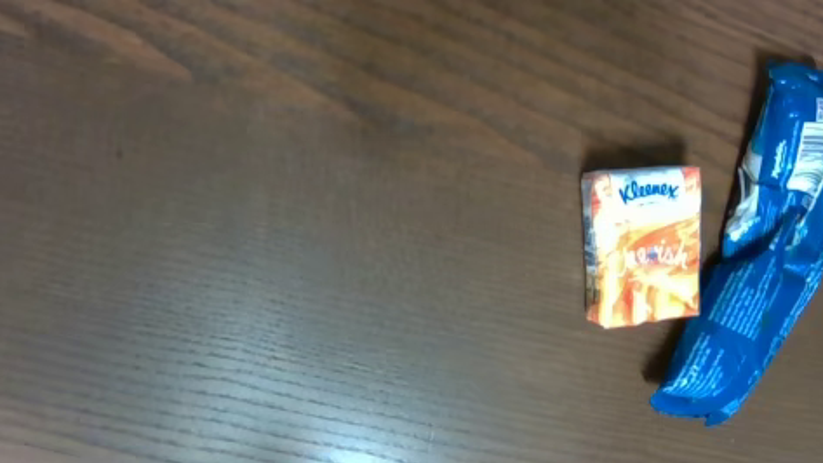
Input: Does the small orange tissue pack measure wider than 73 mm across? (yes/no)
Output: No.
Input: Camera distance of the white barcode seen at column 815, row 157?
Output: 271 mm.
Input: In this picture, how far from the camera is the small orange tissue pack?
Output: It's about 261 mm away.
